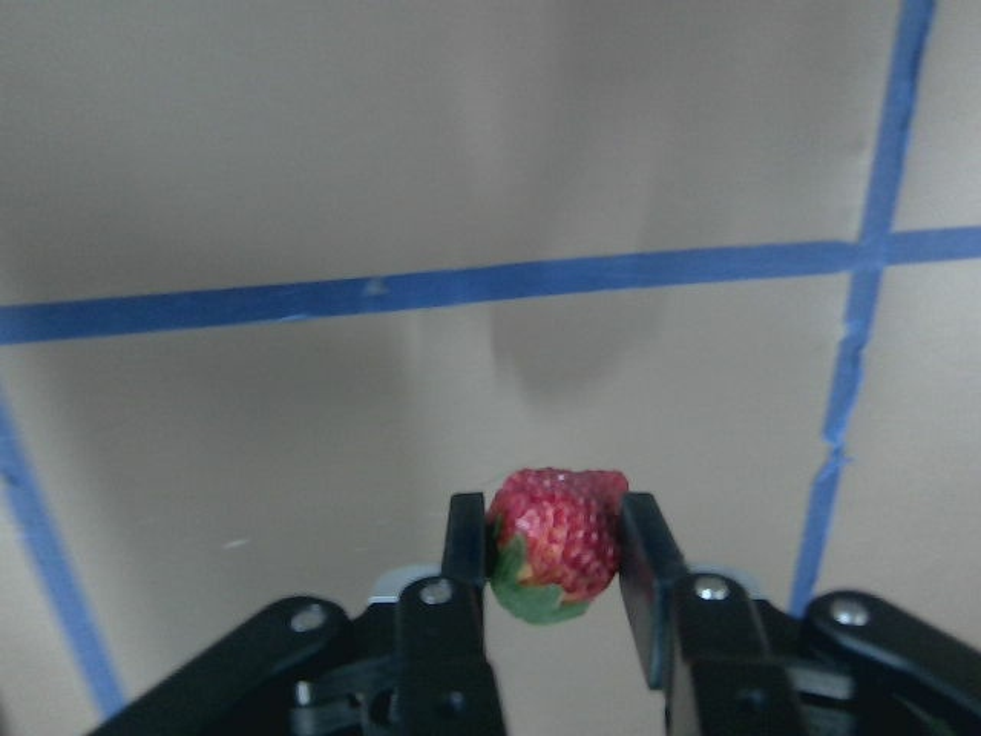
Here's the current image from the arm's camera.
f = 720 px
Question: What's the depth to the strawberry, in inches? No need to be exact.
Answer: 6 inches

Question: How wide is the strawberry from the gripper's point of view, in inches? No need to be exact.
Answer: 1 inch

